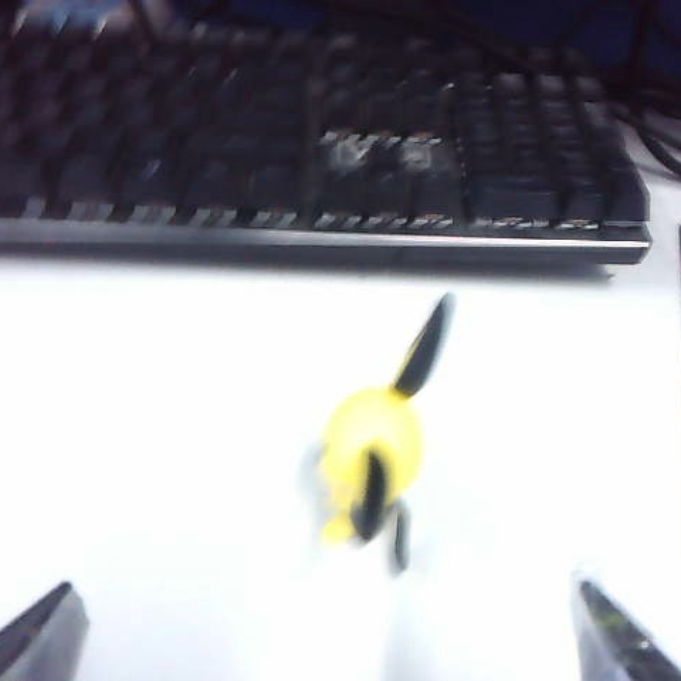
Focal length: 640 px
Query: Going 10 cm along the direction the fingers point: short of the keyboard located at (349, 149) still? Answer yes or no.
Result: Yes
